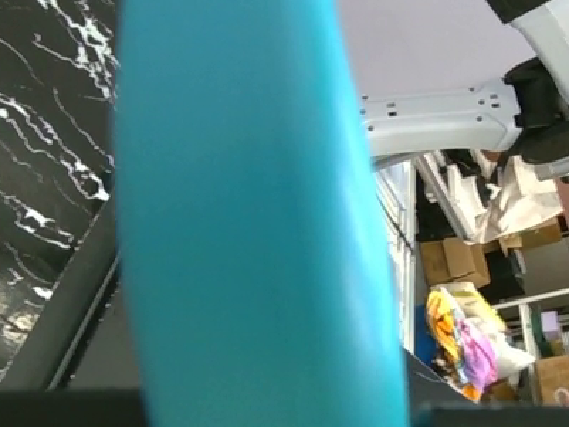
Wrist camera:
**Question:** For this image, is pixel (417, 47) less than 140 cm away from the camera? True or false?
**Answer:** True.

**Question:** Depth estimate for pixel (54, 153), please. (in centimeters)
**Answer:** ~45.6 cm.

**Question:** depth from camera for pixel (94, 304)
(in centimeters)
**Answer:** ~44.6 cm.

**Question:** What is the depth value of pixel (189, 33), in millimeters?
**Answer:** ~59 mm.

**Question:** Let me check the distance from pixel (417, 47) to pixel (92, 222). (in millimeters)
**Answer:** ~552 mm.

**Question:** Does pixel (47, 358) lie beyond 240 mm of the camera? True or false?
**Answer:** True.

